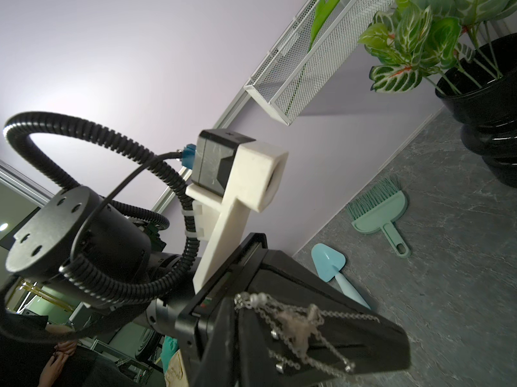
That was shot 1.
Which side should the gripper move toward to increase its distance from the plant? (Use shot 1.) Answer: Left
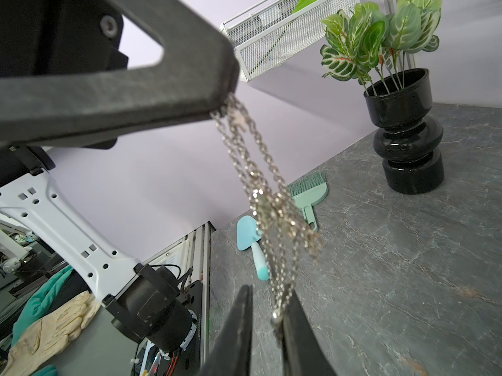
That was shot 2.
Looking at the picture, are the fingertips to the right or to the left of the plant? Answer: Left
